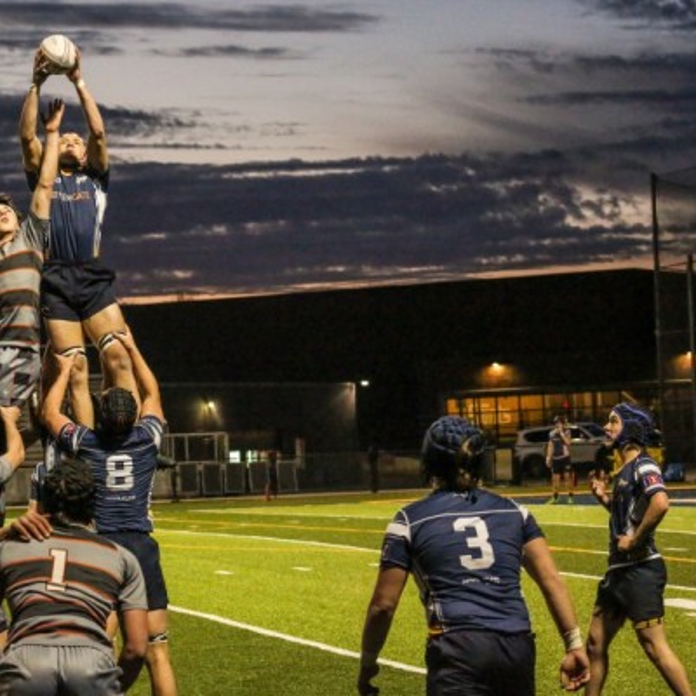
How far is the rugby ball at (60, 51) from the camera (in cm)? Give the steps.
Edges: (58, 33), (58, 73)
True span: about 22.3 cm
Span in the image = 73 - 33 = 40 px
Focal length: about 1890 px
Depth = focal length * true span / span in the image = 1890 * 22.3 / 40 = 1053.7 cm
